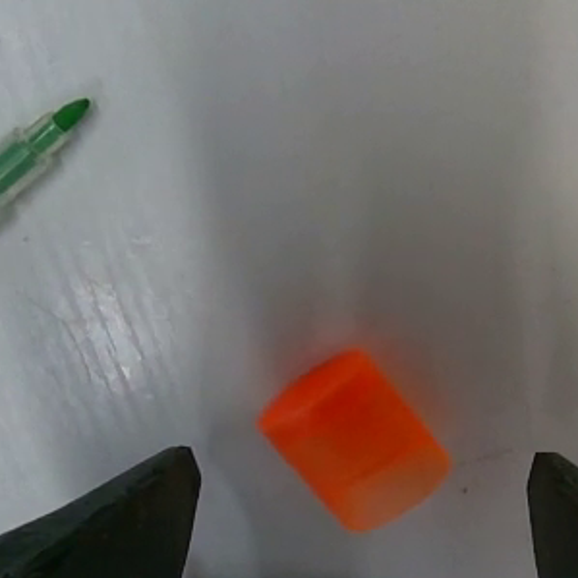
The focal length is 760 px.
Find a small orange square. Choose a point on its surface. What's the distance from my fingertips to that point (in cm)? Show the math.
Where the fingertips would meet: at (358, 467), depth ≈ 14.9 cm
Small orange square: at (354, 437), depth ≈ 14.7 cm
Forward = object depth - fingertip depth = 14.7 - 14.9 = -0.2 cm
Right of the fingertips ≈ -0.1 cm
Down from the fingertips ≈ -0.6 cm
Total distance = sqrt(forward^2 + right^2 + down^2) = sqrt((-0.2)^2 + (-0.1)^2 + (-0.6)^2) = 0.6 cm
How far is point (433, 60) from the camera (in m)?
0.125
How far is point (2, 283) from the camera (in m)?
0.140
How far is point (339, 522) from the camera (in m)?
0.169
